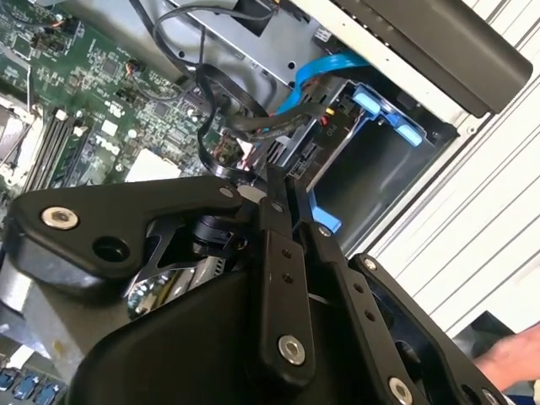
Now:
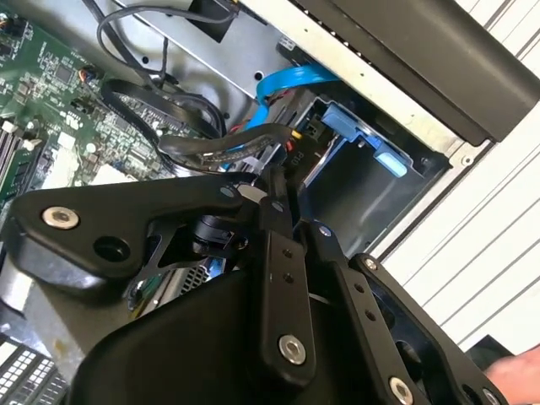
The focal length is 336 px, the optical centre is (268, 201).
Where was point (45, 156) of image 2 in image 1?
[90, 142]
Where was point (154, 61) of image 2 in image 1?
[190, 55]
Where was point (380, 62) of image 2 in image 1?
[402, 50]
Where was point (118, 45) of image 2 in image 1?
[159, 40]
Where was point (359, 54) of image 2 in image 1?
[386, 44]
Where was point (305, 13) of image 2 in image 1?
[342, 9]
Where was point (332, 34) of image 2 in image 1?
[364, 27]
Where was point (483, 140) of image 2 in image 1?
[484, 113]
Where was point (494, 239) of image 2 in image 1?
[495, 216]
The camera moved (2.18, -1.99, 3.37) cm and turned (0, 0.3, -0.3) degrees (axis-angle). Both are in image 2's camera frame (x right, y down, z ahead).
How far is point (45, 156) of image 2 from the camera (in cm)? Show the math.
Match in image 1: (90, 142)
Lens distortion: small
Corrected for the turn = (90, 142) rotated by (0, -0.3, 0.3) degrees = (88, 141)
Disparity in x = 88 - 45 = 43 px
Pixels from centre = 88 - 268 = -180 px
Depth = (focal length * move right - pixels from centre * move ahead) / disparity = (336 * 2.18 - (-180) * 3.37) / 43 = (732.48 - (-606.6)) / 43 = 1339.08 / 43 = 31.1 cm
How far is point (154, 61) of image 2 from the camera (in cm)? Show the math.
Match in image 1: (190, 55)
Lens distortion: small
Corrected for the turn = (190, 55) rotated by (0, -0.3, 0.3) degrees = (189, 54)
Disparity in x = 189 - 154 = 35 px
Pixels from centre = 189 - 268 = -79 px
Depth = (focal length * move right - pixels from centre * move ahead) / disparity = (336 * 2.18 - (-79) * 3.37) / 35 = (732.48 - (-266.23)) / 35 = 998.71 / 35 = 28.5 cm
